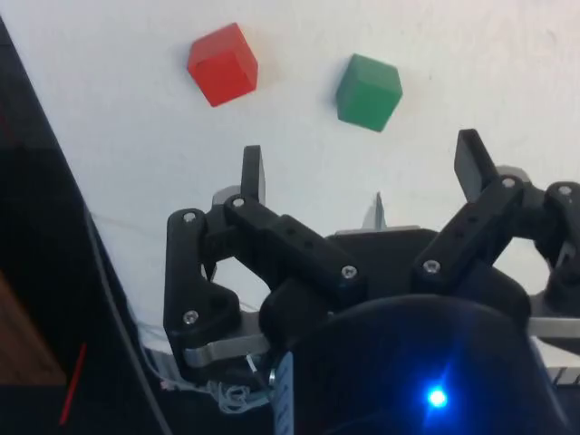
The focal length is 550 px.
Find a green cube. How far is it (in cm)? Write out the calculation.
Position in the image: (369, 92)
Opposite edges: (358, 124), (380, 62)
Apparent span = sqrt((380 - 358)^2 + (124 - 62)^2) = 66 px
Real span ≈ 6.6 cm
Distance = focal length * real span / apparent span = 550 * 6.6 / 66 = 55.0 cm
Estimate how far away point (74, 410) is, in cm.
172.2
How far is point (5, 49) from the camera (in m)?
1.411
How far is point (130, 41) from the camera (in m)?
0.556
